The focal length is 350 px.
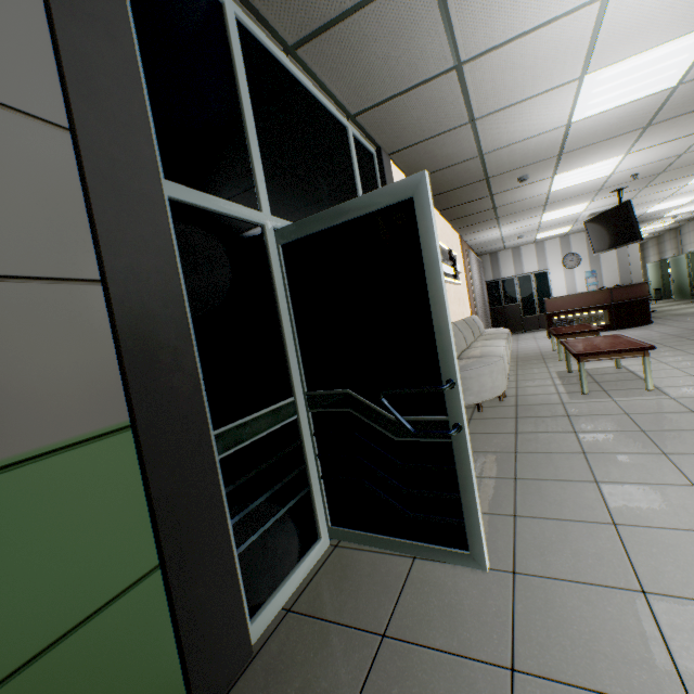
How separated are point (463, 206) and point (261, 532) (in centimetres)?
686

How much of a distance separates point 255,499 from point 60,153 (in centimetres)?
156

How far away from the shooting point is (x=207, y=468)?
1415mm

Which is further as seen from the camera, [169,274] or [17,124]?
[169,274]

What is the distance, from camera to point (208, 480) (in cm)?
141

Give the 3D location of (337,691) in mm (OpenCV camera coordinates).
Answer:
(-34, 1272, 1282)

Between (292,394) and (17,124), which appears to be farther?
(292,394)

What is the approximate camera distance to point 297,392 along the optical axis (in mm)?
2080

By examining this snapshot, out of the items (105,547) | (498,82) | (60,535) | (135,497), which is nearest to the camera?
(60,535)

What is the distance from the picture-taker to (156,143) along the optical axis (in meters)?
1.44

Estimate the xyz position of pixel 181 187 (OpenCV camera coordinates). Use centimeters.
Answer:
(-72, -70, 152)

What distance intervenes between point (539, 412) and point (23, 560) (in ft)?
14.2

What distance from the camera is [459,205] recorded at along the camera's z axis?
6.71 meters

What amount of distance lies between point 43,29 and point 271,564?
2283mm

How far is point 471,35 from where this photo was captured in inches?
101

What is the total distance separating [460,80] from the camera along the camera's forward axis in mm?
3072

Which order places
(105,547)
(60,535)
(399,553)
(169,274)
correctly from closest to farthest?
(60,535)
(105,547)
(169,274)
(399,553)

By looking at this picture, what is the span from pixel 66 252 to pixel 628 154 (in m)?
7.51

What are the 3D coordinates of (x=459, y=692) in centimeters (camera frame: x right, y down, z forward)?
(39, 120, 121)

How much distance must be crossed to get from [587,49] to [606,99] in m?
1.15

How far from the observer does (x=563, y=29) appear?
266 cm

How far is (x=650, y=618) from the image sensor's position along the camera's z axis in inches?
53.3
